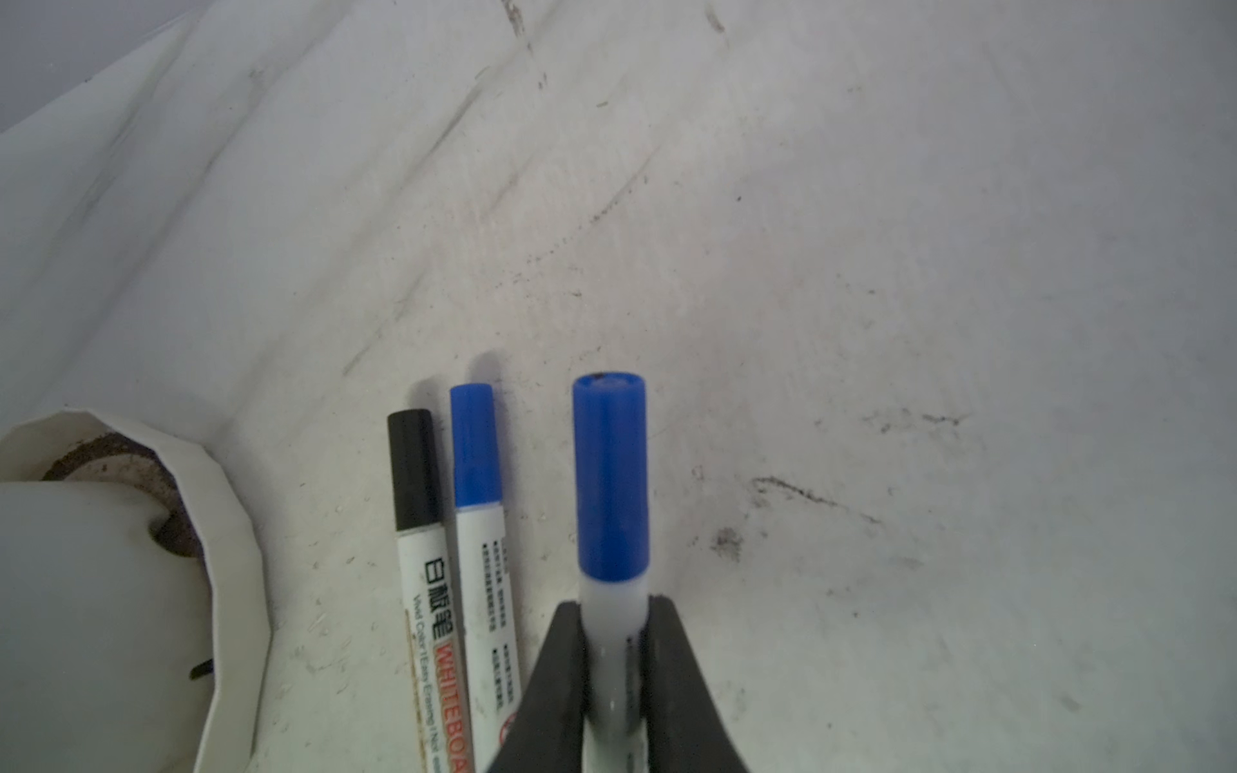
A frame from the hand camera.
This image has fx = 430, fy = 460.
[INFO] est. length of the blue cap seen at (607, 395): 33 mm
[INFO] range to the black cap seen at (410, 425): 136 mm
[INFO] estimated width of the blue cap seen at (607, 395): 12 mm
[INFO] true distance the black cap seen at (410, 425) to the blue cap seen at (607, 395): 94 mm
